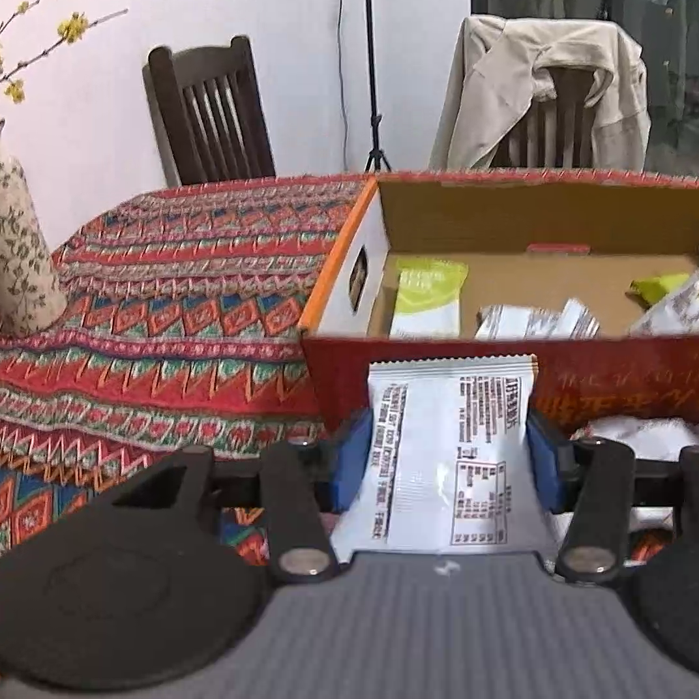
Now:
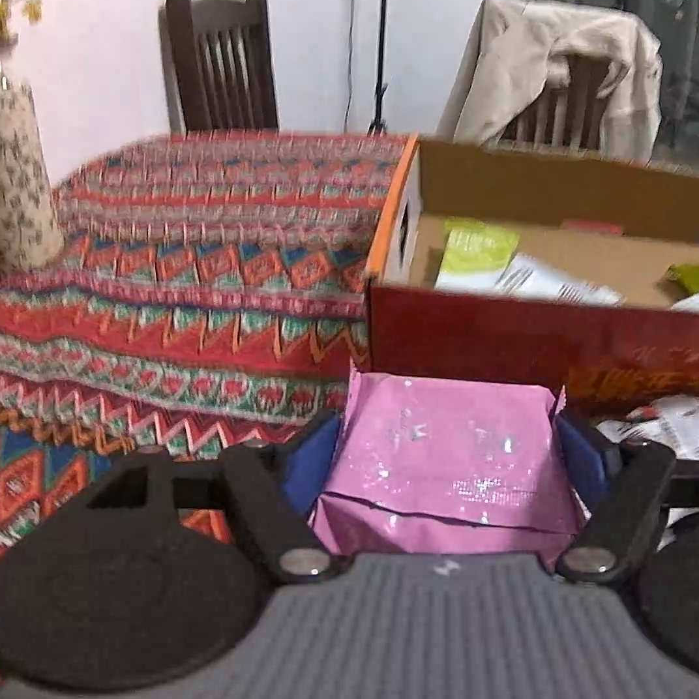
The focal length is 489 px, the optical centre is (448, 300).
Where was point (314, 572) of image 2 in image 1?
on the gripper
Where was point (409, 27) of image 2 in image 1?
[397, 54]
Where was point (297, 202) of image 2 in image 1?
[276, 250]
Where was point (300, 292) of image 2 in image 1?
[272, 339]
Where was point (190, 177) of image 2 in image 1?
[180, 230]
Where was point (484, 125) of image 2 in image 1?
[476, 146]
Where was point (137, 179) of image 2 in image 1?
[133, 236]
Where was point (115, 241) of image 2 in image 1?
[111, 299]
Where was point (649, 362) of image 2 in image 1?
[582, 388]
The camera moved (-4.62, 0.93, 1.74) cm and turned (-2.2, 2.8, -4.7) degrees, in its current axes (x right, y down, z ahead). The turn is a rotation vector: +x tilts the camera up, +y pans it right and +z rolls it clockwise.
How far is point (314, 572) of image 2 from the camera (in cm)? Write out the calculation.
Same point in image 1: it moves with the camera, so can't triangulate
Depth by eye ≈ 5.7 cm
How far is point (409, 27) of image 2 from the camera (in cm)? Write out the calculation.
Same point in image 1: (397, 54)
Lens distortion: too large to triangulate
Depth by eye ≈ 155.6 cm
